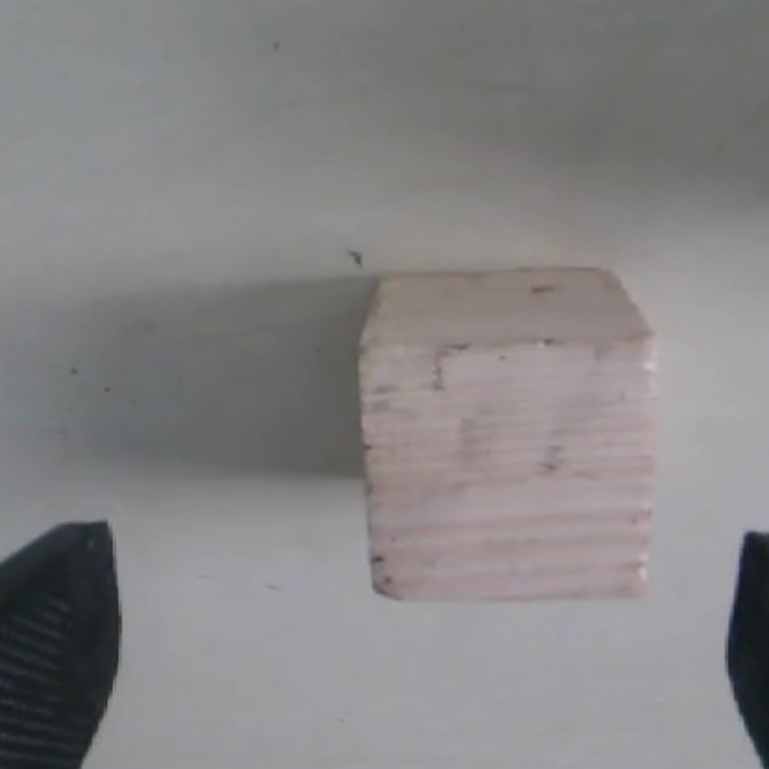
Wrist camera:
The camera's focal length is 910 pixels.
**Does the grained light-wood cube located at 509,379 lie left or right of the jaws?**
Right

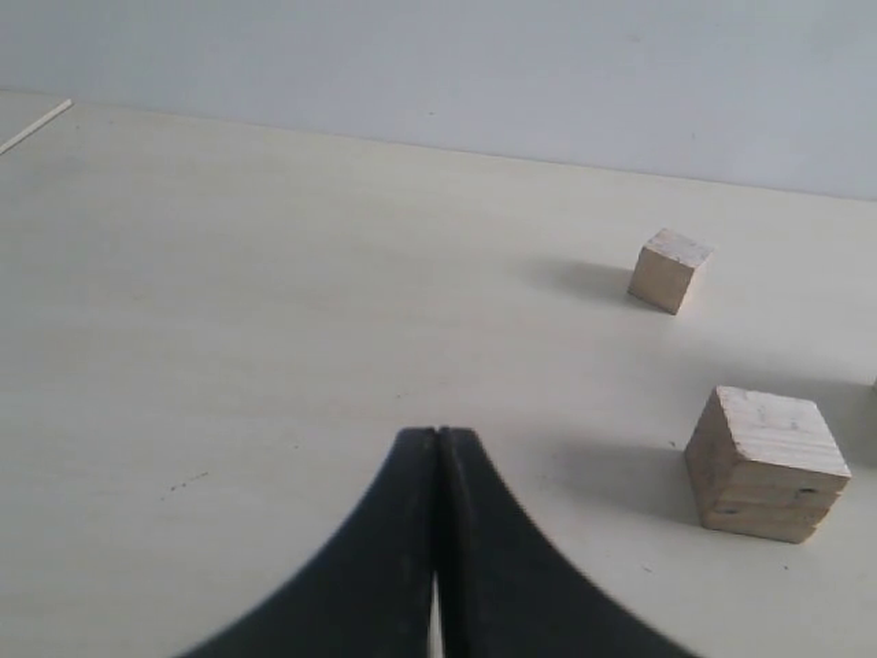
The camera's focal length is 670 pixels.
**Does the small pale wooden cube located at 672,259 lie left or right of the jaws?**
Right

